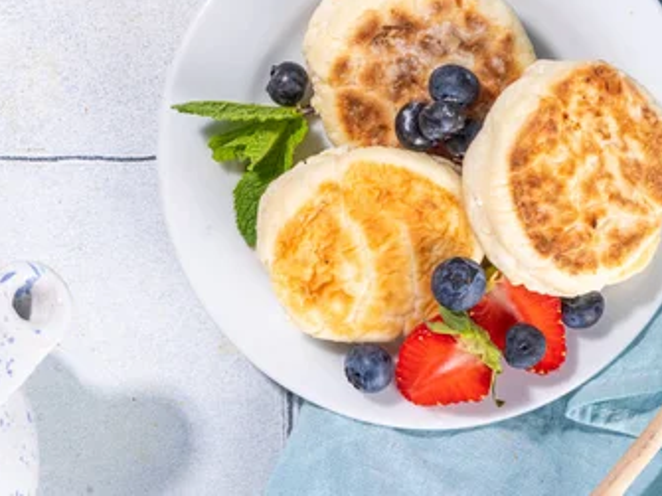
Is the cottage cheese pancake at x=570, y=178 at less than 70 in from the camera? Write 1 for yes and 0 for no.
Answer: 1
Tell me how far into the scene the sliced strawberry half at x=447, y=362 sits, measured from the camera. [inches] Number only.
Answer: 31.5
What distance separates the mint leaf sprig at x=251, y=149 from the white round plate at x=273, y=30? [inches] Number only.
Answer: 1.9
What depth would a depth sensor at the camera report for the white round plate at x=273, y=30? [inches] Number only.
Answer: 32.9
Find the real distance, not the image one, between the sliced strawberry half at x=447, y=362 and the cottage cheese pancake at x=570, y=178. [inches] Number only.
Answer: 3.4
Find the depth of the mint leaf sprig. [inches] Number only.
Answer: 32.4
